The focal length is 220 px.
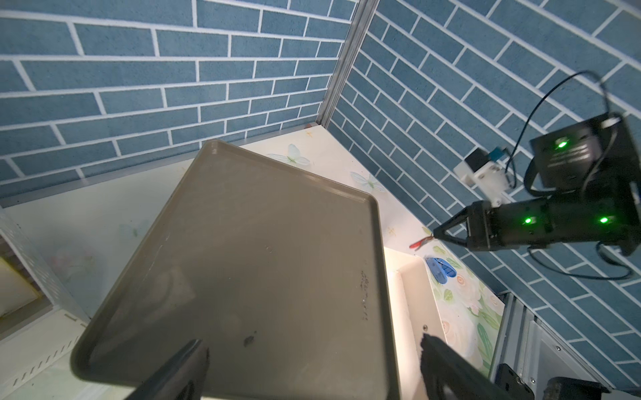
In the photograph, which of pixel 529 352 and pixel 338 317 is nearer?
pixel 338 317

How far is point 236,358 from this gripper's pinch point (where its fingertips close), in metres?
0.076

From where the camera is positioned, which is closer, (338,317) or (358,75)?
(338,317)

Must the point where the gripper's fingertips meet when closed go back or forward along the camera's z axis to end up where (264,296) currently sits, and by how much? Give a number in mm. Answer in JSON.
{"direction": "forward", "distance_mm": 70}

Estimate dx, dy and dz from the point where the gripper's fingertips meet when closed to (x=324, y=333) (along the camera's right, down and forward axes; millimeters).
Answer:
(8, 32, 70)

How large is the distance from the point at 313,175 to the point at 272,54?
14.79 inches

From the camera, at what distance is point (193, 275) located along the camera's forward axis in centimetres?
15.7

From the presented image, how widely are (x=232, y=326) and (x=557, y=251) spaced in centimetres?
69.7

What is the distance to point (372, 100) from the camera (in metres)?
0.644

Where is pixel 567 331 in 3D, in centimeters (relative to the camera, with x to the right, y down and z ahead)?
(62.7, 27.1, 55.1)

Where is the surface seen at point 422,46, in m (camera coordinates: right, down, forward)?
(0.253, -0.365, 0.521)

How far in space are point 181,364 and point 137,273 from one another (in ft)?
0.335

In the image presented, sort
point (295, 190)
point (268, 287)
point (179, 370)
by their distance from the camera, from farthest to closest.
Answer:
point (295, 190) > point (268, 287) > point (179, 370)

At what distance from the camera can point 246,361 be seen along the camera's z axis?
142 mm

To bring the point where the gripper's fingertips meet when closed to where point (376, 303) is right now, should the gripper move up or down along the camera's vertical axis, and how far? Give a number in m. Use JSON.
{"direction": "down", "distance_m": 0.022}

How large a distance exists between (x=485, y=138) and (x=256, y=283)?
59.0 cm

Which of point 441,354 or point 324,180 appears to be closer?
point 441,354

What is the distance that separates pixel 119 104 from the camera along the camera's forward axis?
0.356 meters

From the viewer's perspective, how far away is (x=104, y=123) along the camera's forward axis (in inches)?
14.19

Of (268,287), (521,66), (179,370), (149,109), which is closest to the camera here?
(179,370)

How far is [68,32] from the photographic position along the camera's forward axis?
0.271 metres

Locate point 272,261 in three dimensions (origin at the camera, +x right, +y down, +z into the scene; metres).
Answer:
(-0.033, 0.036, 0.181)

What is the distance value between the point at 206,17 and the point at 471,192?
65.8cm

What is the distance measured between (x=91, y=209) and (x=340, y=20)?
2.086ft

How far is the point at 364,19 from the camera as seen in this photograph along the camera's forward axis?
57.1 centimetres

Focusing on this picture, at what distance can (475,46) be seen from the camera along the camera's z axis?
1.524 ft

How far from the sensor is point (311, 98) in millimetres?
675
